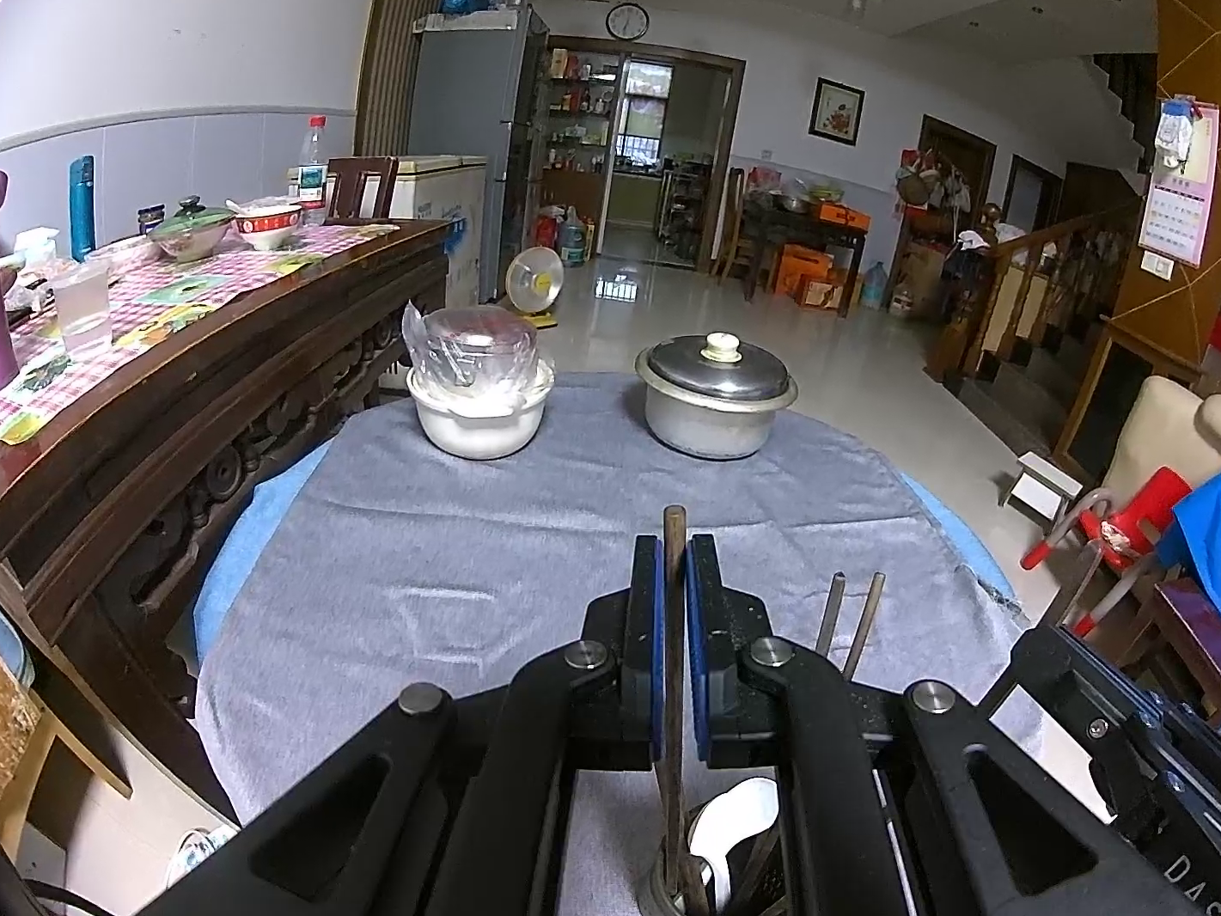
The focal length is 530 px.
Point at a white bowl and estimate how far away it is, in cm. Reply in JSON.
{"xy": [477, 439], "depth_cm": 57.0}
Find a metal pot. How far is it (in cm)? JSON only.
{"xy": [716, 393], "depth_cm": 63.4}
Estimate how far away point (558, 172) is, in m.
4.241
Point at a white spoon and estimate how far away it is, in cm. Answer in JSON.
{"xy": [749, 808], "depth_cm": 18.8}
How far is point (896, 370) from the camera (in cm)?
309.9
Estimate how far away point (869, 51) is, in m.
3.733
